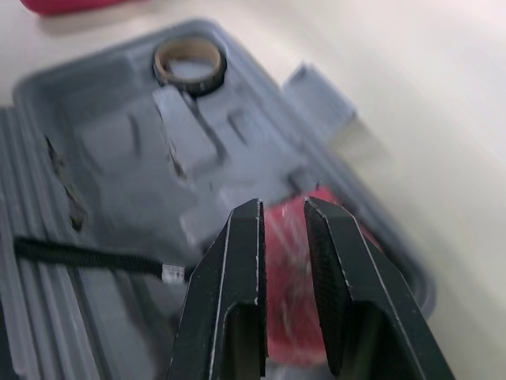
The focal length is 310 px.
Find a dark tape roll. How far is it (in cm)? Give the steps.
Position in the image: (201, 49)
Edge pixels: (154, 53), (223, 76)
Size in pixels = √((223 − 154)² + (76 − 53)²) = 73 px
True size ≈ 4.3 cm
Depth = focal length × true size ÷ size in pixels = 310 × 4.3 ÷ 73 = 18.3 cm
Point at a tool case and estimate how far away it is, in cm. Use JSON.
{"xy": [90, 177], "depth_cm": 14.1}
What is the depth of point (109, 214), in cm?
13.2
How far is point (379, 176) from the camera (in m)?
0.15
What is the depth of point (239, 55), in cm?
18.1
